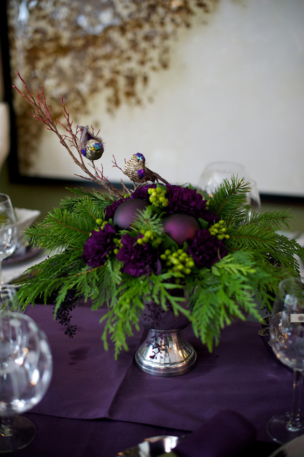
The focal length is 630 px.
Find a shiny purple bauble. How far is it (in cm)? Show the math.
Position in the image: (180, 227)
Edge pixels: (163, 224), (197, 230)
Size in pixels = √((197 − 163)² + (230 − 224)²) = 35 px
Physical size ≈ 5.7 cm
Distance from the camera = focal length × physical size / size in pixels = 630 × 5.7 / 35 = 102.6 cm
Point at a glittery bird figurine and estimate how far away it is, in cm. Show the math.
Position in the image: (140, 170)
Edge pixels: (126, 162), (167, 183)
Size in pixels = √((167 − 126)² + (183 − 162)²) = 46 px
Physical size ≈ 8.6 cm
Distance from the camera = focal length × physical size / size in pixels = 630 × 8.6 / 46 = 117.8 cm
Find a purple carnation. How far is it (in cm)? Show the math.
Position in the image: (188, 203)
Edge pixels: (167, 191), (218, 219)
Size in pixels = √((218 − 167)² + (219 − 191)²) = 58 px
Physical size ≈ 10.0 cm
Distance from the camera = focal length × physical size / size in pixels = 630 × 10.0 / 58 = 108.6 cm
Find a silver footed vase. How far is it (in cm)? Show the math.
Position in the image: (164, 343)
Edge pixels: (153, 301), (170, 376)
Size in pixels = √((170 − 153)² + (376 − 301)²) = 77 px
Physical size ≈ 13.8 cm
Distance from the camera = focal length × physical size / size in pixels = 630 × 13.8 / 77 = 112.9 cm
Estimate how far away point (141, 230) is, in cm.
101.8
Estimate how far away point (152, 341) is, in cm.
114.0
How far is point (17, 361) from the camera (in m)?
0.908
